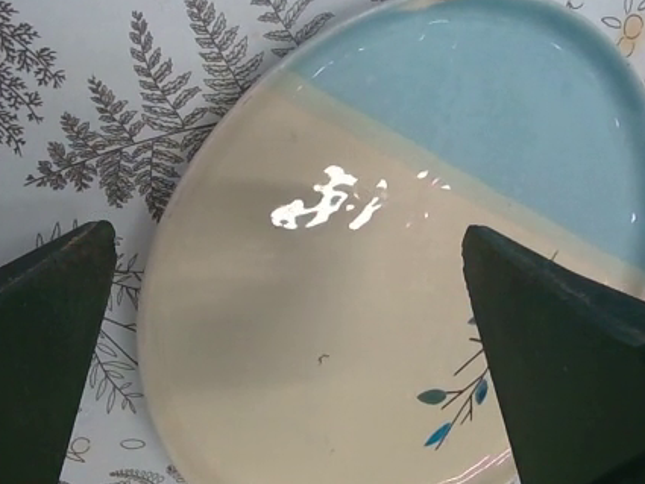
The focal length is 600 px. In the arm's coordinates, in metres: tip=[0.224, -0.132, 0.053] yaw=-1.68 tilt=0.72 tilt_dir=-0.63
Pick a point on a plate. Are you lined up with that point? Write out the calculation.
Plate: pixel (320, 390)
Spot straight below the gripper: (249, 205)
Gap right in the image ≈ 0.026 m
Gap up in the image ≈ -0.073 m
Image right, in the arm's axes = (cos(yaw), sin(yaw)) = (cos(-1.68), sin(-1.68)) = (-0.109, -0.994)
Image up, in the arm's axes = (-sin(yaw), cos(yaw)) = (0.994, -0.109)
Move = gap right × image right + gap up × image up = 0.026 × (-0.109, -0.994) + (-0.073) × (0.994, -0.109) = (-0.075, -0.018) m
Goal = tip + move = (0.224, -0.132) + (-0.075, -0.018) = (0.149, -0.150) m
Distance to move = √((-0.075)² + (-0.018)²) = 0.077 m
Lined up (within 0.02 m)? 0.077 ≥ 0.02, so no
